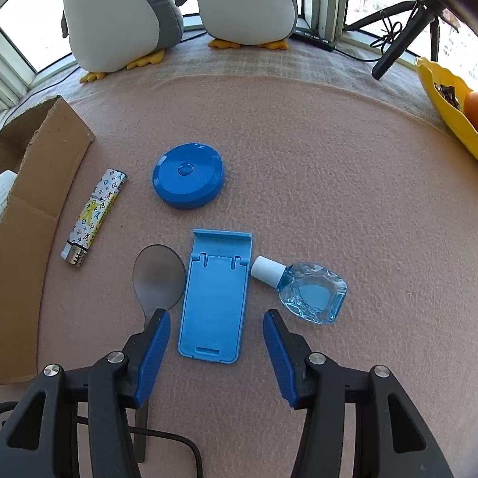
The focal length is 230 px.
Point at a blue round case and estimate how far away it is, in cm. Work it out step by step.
Location: (188, 175)
Opposite edges: (157, 194), (221, 158)
Size in the image = √((221 - 157)² + (194 - 158)²) = 73 px
Real size ≈ 4.8 cm
Distance from the camera = focal length × real size / size in the image = 230 × 4.8 / 73 = 15.1 cm
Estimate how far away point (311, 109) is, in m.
0.157
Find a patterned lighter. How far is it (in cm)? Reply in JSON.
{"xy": [94, 217], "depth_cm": 15.1}
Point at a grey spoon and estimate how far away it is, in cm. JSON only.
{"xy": [159, 276], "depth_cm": 13.7}
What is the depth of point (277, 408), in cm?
11.2
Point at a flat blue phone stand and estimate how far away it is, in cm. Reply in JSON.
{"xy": [214, 294], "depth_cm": 13.0}
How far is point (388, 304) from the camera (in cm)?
11.4
